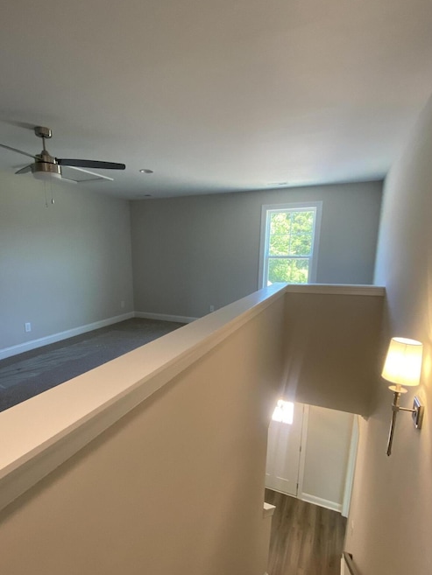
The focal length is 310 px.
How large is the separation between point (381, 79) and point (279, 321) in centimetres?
201

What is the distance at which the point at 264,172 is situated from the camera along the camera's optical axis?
166 inches

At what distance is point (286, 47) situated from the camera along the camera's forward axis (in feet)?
5.52

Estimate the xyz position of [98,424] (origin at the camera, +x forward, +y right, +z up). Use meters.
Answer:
(0.78, -0.32, -0.37)

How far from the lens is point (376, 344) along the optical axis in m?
3.26

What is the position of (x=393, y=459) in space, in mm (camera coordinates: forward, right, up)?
(2055, 1181, -1167)

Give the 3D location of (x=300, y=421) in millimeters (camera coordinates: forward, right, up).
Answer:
(5346, 1483, -2384)

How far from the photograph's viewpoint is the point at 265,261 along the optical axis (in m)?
5.59

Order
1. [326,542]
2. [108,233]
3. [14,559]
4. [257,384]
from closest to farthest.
[14,559]
[257,384]
[326,542]
[108,233]

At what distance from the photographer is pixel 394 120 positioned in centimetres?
260

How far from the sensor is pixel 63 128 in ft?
8.74

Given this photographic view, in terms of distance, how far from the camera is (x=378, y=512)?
7.39 ft

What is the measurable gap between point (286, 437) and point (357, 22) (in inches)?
219

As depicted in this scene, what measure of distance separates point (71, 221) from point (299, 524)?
20.0 feet

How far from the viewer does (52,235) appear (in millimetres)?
4760

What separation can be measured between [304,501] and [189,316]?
3.88 meters

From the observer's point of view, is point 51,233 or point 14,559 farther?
point 51,233

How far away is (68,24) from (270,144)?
2.07 meters

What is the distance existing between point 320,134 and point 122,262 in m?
4.54

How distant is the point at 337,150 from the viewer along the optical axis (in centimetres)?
334

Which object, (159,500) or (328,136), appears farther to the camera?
(328,136)

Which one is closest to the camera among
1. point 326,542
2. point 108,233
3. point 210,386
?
point 210,386

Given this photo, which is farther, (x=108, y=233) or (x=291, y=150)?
(x=108, y=233)
